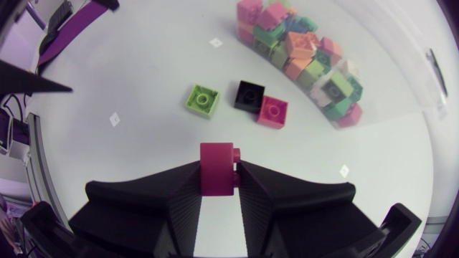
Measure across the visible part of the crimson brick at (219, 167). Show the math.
Real size ≈ 3.1 cm
Edge pixels: (219, 142), (219, 196)
Size in the image = 196 - 142 = 54 px
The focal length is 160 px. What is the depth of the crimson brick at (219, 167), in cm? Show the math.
Distance from the camera = focal length × real size / size in the image = 160 × 3.1 / 54 = 9.2 cm
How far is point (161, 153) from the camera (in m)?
0.191
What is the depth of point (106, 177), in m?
0.179
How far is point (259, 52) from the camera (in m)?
0.230
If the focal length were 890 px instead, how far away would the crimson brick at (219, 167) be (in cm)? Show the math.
Distance from the camera = focal length × real size / size in the image = 890 × 3.1 / 54 = 51.1 cm
